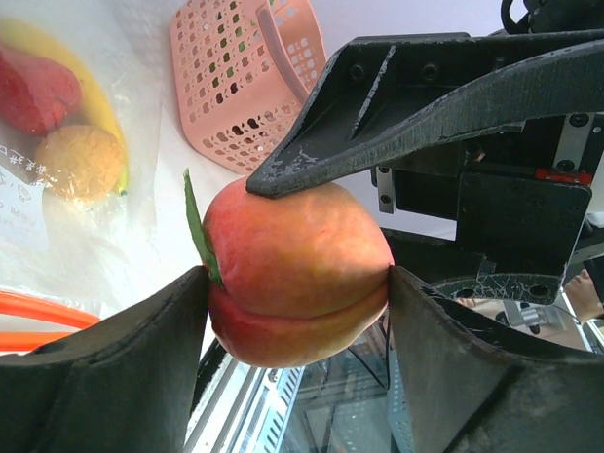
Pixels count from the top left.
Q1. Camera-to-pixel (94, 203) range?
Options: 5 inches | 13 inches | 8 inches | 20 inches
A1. 13 inches

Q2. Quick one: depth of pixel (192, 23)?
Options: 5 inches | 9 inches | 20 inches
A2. 20 inches

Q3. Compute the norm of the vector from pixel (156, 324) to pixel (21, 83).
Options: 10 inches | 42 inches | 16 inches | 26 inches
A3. 10 inches

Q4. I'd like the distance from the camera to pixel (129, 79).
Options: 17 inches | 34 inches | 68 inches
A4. 17 inches

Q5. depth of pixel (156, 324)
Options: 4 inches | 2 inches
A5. 4 inches

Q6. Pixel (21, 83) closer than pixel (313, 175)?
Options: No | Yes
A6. No

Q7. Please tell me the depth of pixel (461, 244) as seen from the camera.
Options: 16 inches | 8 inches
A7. 8 inches

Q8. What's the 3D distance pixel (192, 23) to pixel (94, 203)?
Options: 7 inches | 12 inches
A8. 12 inches

